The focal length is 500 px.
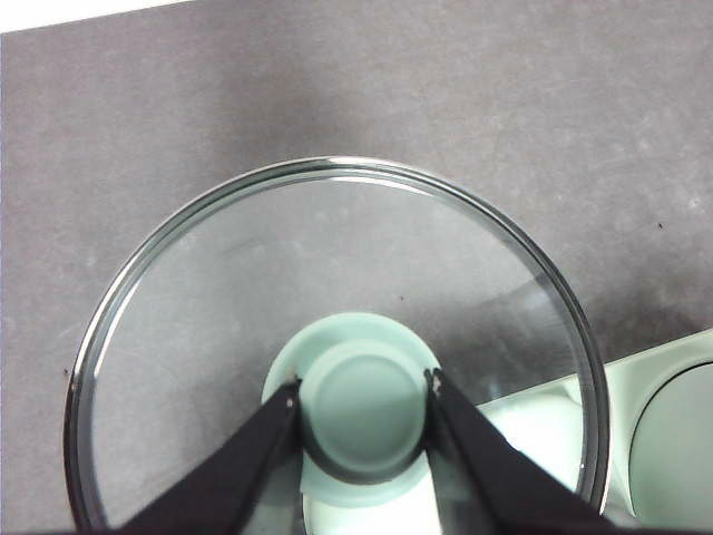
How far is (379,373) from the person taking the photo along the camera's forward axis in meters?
0.11

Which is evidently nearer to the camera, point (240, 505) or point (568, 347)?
point (240, 505)

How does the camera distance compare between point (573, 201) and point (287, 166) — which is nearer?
point (287, 166)

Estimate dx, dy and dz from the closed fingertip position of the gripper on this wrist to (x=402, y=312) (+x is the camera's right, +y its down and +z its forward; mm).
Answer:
(27, 3, 250)

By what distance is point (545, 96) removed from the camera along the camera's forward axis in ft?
1.43

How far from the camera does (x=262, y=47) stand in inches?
16.57

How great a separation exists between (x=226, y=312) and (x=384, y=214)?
13.7 centimetres

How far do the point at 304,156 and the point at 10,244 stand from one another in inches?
8.57

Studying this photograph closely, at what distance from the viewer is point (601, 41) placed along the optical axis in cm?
45.8

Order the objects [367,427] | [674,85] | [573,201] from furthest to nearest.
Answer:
[674,85] → [573,201] → [367,427]

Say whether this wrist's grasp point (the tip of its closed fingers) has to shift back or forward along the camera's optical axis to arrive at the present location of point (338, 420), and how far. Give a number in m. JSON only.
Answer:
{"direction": "back", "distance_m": 0.018}

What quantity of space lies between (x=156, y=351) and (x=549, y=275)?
0.28 meters

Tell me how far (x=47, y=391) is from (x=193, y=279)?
117 millimetres

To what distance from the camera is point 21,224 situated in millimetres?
361

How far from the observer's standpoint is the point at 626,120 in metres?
0.44

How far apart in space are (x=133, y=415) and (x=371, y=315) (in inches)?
10.92

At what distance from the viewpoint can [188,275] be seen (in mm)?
364

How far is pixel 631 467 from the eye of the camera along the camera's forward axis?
300mm

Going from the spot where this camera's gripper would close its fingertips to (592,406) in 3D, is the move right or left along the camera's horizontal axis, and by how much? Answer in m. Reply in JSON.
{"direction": "right", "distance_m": 0.069}

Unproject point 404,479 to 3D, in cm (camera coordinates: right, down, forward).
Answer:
(0.9, 4.9, 11.8)

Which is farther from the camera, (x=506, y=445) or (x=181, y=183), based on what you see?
(x=181, y=183)

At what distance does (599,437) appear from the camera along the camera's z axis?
0.15 meters

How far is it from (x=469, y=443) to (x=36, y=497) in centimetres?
34.2

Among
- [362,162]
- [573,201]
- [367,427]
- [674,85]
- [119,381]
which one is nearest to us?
[367,427]

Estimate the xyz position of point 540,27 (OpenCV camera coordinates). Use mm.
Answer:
(158, -216, 456)

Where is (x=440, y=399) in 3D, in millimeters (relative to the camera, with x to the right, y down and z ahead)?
(15, 27, 103)

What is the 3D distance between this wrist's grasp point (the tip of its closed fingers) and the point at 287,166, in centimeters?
7.8
